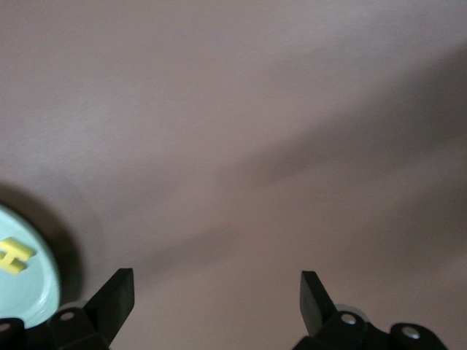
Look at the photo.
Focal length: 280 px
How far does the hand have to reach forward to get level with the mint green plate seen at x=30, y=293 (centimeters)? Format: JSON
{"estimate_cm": 13.7}
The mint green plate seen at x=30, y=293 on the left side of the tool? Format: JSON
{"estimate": true}
